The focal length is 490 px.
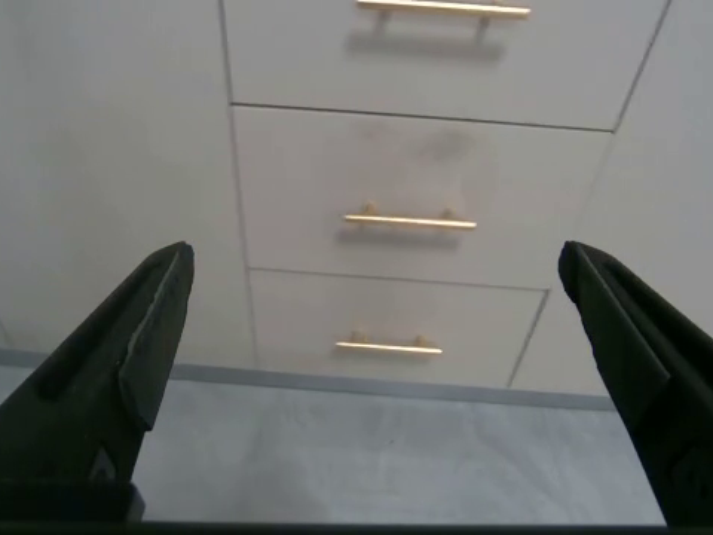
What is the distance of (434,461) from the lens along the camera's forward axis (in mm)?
750

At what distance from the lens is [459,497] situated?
2.337 feet

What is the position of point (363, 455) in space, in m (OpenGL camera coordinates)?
(0.009, -0.290, -0.748)

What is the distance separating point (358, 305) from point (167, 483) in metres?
0.384

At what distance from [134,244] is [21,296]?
23.5cm

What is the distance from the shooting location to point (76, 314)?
74.1cm

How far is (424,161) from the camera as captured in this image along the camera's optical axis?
21.41 inches

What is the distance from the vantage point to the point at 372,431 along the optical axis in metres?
0.777

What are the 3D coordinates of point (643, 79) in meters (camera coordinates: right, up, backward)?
(0.284, 0.186, -0.485)

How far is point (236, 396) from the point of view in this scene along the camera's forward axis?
81.0 centimetres

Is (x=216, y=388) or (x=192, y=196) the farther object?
(x=216, y=388)

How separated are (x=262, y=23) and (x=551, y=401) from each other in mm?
733

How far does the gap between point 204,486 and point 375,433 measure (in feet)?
0.880

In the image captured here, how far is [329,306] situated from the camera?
2.294 ft

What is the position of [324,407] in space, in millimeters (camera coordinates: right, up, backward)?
(-54, -233, -803)

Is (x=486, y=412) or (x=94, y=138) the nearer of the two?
(x=94, y=138)

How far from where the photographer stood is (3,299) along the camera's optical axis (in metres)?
0.722

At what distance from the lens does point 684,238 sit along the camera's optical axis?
24.04 inches

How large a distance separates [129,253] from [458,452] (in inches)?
22.44

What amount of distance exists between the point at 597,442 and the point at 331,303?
49.0 centimetres

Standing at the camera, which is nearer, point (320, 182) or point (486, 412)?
point (320, 182)
